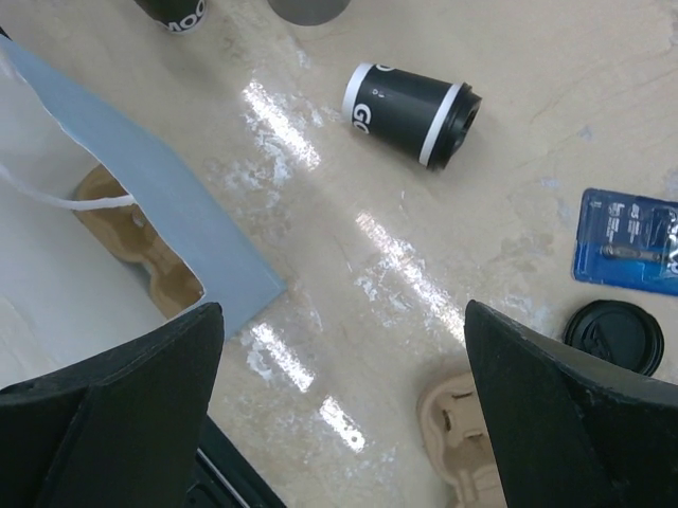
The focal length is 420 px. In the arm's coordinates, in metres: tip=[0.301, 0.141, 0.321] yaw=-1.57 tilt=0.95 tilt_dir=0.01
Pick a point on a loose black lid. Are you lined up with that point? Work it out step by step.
Loose black lid: at (612, 337)
Going straight down, the gripper lands at: (350, 297)
Error right in the picture ≈ 0.275 m
Error up in the picture ≈ -0.042 m
Picture right, in the arm's axes = (cos(yaw), sin(yaw)) = (cos(-1.57), sin(-1.57)) = (0.001, -1.000)
Picture up, in the arm's axes = (-sin(yaw), cos(yaw)) = (1.000, 0.001)
Move = error right × picture right + error up × picture up = 0.275 × (0.001, -1.000) + (-0.042) × (1.000, 0.001) = (-0.042, -0.275) m
Target = tip + move = (0.301, 0.141) + (-0.042, -0.275) = (0.259, -0.134) m
Length of the move = √((-0.042)² + (-0.275)²) = 0.278 m
Lined up (within 0.02 m)? 0.278 ≥ 0.02, so no
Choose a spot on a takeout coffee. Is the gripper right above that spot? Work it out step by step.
Takeout coffee: at (411, 101)
Going straight down, the gripper lands at: (350, 297)
Error right in the picture ≈ 0.058 m
Error up in the picture ≈ 0.185 m
Picture right, in the arm's axes = (cos(yaw), sin(yaw)) = (cos(-1.57), sin(-1.57)) = (0.001, -1.000)
Picture up, in the arm's axes = (-sin(yaw), cos(yaw)) = (1.000, 0.001)
Move = error right × picture right + error up × picture up = 0.058 × (0.001, -1.000) + 0.185 × (1.000, 0.001) = (0.185, -0.058) m
Target = tip + move = (0.301, 0.141) + (0.185, -0.058) = (0.486, 0.083) m
Length of the move = √(0.185² + (-0.058)²) = 0.194 m
Lined up (within 0.02 m)? 0.194 ≥ 0.02, so no
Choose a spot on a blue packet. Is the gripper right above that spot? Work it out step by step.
Blue packet: at (630, 241)
Going straight down, the gripper lands at: (350, 297)
Error right in the picture ≈ 0.307 m
Error up in the picture ≈ 0.060 m
Picture right, in the arm's axes = (cos(yaw), sin(yaw)) = (cos(-1.57), sin(-1.57)) = (0.001, -1.000)
Picture up, in the arm's axes = (-sin(yaw), cos(yaw)) = (1.000, 0.001)
Move = error right × picture right + error up × picture up = 0.307 × (0.001, -1.000) + 0.060 × (1.000, 0.001) = (0.060, -0.307) m
Target = tip + move = (0.301, 0.141) + (0.060, -0.307) = (0.361, -0.166) m
Length of the move = √(0.060² + (-0.307)²) = 0.313 m
Lined up (within 0.02 m)? 0.313 ≥ 0.02, so no
